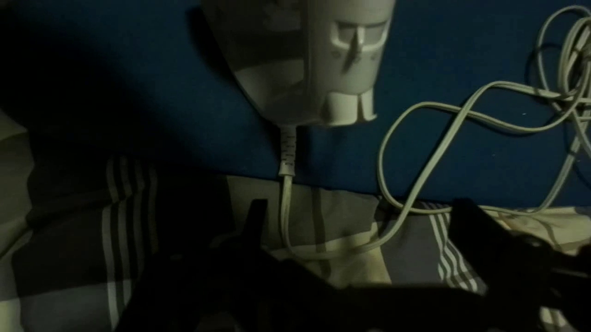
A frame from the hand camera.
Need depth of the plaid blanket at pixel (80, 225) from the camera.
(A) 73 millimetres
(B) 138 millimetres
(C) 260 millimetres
(C)
